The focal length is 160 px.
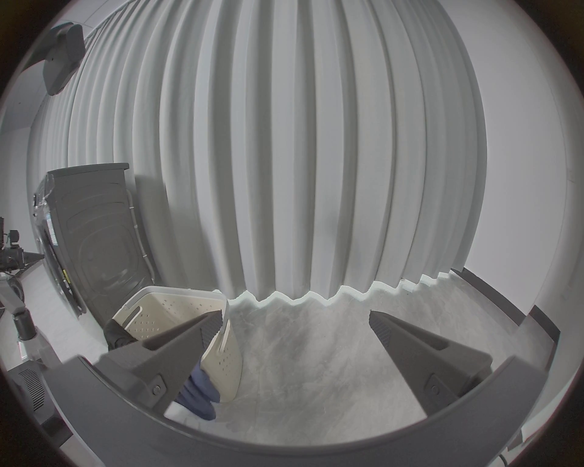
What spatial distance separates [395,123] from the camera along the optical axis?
61.7 cm

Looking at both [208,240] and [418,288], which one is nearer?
[208,240]

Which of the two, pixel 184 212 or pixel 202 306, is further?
pixel 184 212

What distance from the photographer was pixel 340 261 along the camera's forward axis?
83.1cm

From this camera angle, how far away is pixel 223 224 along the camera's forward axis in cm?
73.6

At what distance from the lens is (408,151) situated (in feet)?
2.152

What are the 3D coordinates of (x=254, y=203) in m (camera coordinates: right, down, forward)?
(-0.170, -0.133, 0.694)

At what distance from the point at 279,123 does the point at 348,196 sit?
467 mm

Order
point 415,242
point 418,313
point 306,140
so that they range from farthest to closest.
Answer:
point 415,242 → point 418,313 → point 306,140

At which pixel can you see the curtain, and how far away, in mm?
(293,152), 629 mm

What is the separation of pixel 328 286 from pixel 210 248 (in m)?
0.690

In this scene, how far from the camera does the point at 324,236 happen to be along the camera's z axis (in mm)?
794

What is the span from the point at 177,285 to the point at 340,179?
113.5 cm

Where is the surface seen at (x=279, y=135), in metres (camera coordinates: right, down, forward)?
(-0.054, -0.437, 0.640)

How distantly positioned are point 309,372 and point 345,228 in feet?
2.208

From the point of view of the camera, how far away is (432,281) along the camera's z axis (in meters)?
0.930

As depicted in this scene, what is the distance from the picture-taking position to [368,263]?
0.843 m

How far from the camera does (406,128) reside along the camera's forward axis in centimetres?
61.7
